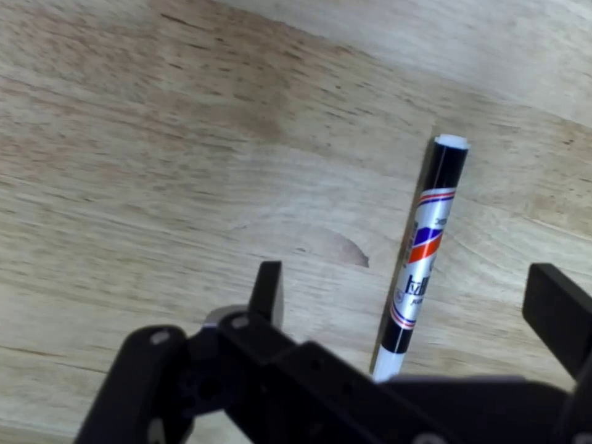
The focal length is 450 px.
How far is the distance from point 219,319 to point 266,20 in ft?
0.459

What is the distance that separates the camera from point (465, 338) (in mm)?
257

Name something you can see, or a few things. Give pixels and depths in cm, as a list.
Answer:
- pen [432, 216]: 21.4 cm

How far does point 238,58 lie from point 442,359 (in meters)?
0.199

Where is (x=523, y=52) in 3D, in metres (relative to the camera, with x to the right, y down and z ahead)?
(0.105, -0.078, 0.204)

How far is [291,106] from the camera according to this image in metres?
0.212

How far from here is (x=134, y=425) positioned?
0.083m

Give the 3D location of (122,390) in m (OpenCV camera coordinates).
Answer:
(-0.034, 0.034, 0.092)

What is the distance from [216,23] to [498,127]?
0.140 metres

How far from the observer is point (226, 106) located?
0.212m

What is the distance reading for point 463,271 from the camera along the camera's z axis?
242 mm

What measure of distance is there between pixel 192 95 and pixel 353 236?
0.103 meters

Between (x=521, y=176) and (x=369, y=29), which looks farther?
(x=521, y=176)

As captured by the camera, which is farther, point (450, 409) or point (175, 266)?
point (175, 266)

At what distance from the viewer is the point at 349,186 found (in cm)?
22.5

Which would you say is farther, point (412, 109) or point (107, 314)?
point (107, 314)

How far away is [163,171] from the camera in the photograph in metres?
0.222

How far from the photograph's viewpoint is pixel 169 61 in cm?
20.5
